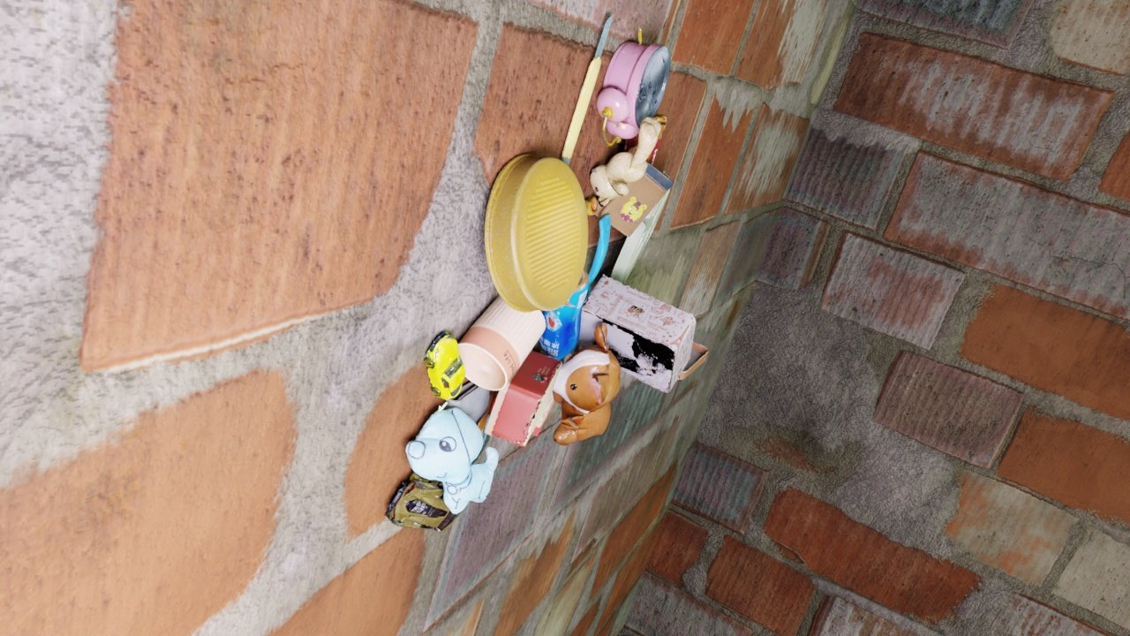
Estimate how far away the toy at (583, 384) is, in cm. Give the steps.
Opposite edges: (597, 324), (597, 435)
Actual span ≈ 17.7 cm
Span in pixels = 435 - 324 = 111 px
Focal length ≈ 810 px
Distance = focal length · actual span / span in pixels = 810 · 17.7 / 111 = 129.2 cm
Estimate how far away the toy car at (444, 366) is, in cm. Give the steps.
Opposite edges: (437, 334), (454, 399)
Actual span ≈ 8.4 cm
Span in pixels = √((454 - 437)² + (399 - 334)²) = 67 px
Distance = focal length · actual span / span in pixels = 810 · 8.4 / 67 = 101.6 cm
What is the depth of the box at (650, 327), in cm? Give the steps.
Opposite edges: (583, 305), (701, 364)
Actual span ≈ 22.0 cm
Span in pixels = √((701 - 583)² + (364 - 305)²) = 132 px
Distance = focal length · actual span / span in pixels = 810 · 22.0 / 132 = 135.0 cm
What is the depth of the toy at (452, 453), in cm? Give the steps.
Opposite edges: (421, 427), (489, 493)
Actual span ≈ 12.3 cm
Span in pixels = √((489 - 421)² + (493 - 427)²) = 95 px
Distance = focal length · actual span / span in pixels = 810 · 12.3 / 95 = 104.9 cm
